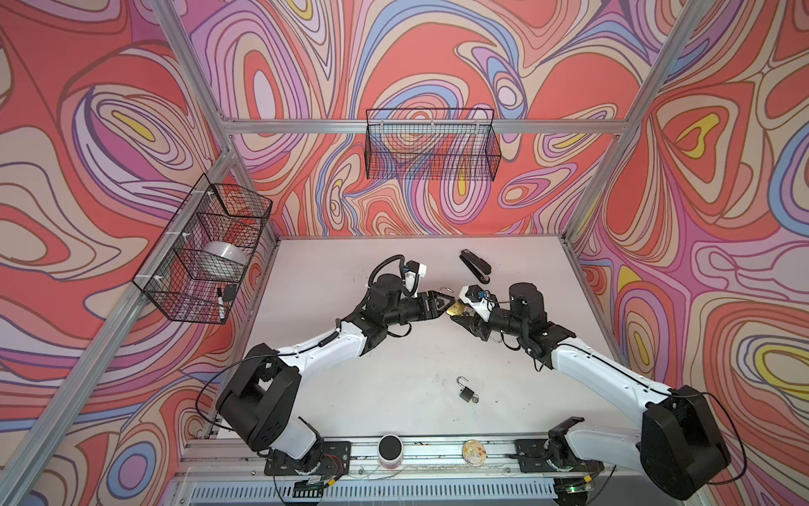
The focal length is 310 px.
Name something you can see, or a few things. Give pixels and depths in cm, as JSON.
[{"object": "white tape roll", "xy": [225, 260], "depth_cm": 70.7}]
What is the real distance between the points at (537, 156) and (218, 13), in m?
0.96
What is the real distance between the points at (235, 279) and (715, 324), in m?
1.10
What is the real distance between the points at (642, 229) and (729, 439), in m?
0.52
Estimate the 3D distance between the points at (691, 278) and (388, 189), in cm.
89.2
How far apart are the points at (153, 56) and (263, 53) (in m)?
0.24
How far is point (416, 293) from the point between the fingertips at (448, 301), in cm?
11.0
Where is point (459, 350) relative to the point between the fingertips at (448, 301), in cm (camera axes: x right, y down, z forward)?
5.3, 16.5, 13.9
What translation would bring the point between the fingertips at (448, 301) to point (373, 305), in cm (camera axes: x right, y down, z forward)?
-17.8, -0.6, -13.7
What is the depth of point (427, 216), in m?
1.21
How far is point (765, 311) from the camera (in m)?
0.57
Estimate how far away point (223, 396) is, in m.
0.46
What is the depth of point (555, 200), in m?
1.18
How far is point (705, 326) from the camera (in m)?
0.70
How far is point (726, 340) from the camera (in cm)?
65.2
